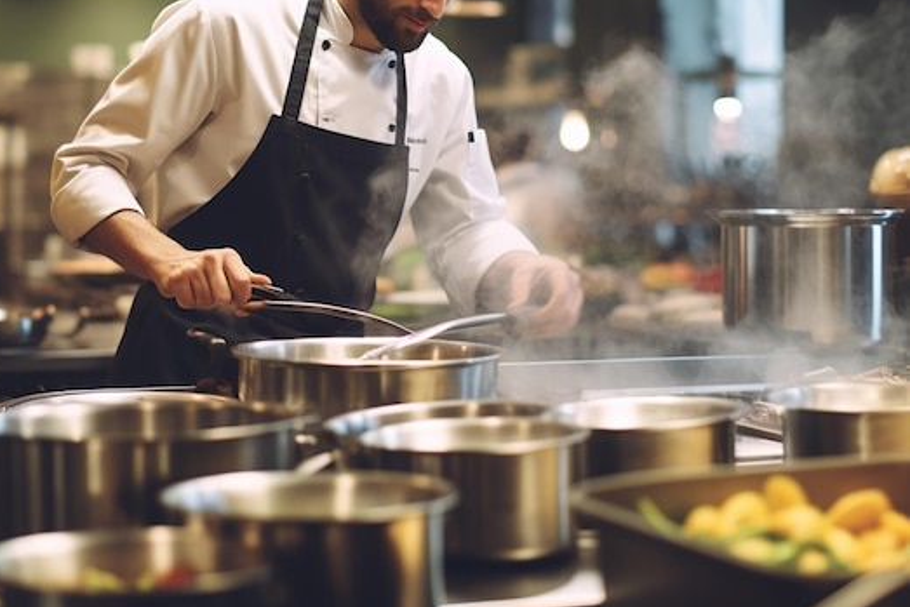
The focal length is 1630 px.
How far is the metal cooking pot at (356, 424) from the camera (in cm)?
171.0
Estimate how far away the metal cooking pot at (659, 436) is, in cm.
166.7
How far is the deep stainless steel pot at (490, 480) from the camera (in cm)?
153.3
